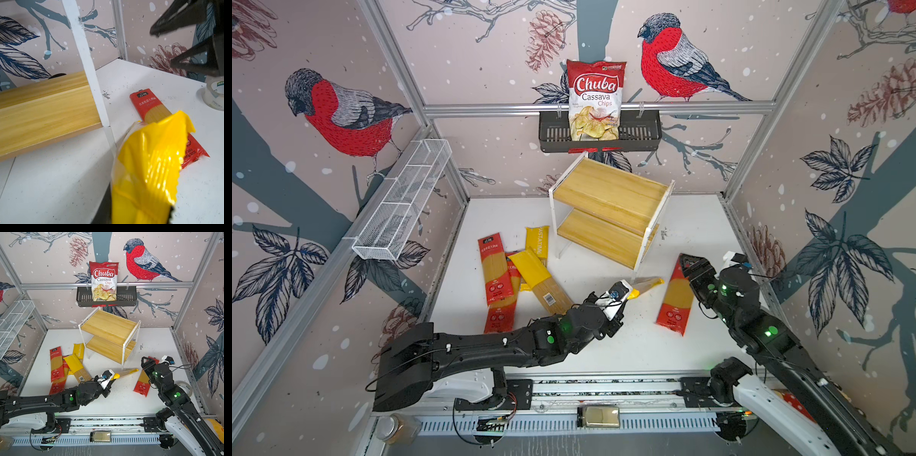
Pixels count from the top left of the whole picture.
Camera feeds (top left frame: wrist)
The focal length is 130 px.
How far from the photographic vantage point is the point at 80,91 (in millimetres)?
281

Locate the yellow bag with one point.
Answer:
[150,165]

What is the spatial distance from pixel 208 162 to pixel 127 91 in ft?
1.172

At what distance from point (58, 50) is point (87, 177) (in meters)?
0.535

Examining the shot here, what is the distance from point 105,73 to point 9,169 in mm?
509

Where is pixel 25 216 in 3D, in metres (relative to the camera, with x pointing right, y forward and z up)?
(-0.176, 0.292, -0.201)

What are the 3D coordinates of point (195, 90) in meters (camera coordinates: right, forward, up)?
(0.323, 0.443, 0.078)

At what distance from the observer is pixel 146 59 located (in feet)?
2.338

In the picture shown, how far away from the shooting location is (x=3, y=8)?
1.512 ft

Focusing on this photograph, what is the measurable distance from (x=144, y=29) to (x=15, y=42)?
54.8 cm

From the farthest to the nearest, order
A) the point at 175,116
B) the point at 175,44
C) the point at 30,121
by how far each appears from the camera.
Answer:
the point at 175,44
the point at 30,121
the point at 175,116

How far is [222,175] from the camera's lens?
9.62 inches

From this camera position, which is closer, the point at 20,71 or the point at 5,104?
the point at 5,104

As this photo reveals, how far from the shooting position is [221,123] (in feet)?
1.070

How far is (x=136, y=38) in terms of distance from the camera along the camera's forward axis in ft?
2.243

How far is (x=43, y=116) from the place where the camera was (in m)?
0.244

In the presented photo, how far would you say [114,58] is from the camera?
31.84 inches

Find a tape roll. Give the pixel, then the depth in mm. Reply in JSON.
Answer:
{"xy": [223, 95], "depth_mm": 333}

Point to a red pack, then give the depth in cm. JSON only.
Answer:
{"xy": [148, 104], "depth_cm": 40.5}
